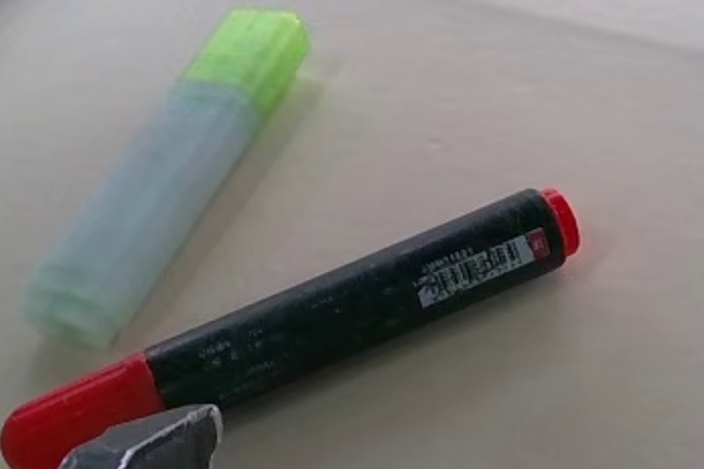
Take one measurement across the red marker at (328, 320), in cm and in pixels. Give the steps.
Physical size ≈ 12.1 cm
Edges: (5, 456), (576, 216)
Size in the image = √((576 − 5)² + (456 − 216)²) = 619 px
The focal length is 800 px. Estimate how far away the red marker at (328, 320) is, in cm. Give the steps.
Depth = focal length × physical size ÷ size in the image = 800 × 12.1 ÷ 619 = 15.6 cm
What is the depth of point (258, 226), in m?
0.18
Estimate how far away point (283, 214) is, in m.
0.18
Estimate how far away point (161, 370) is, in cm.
15.6
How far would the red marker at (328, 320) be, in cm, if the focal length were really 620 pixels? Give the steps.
Depth = focal length × physical size ÷ size in the image = 620 × 12.1 ÷ 619 = 12.1 cm
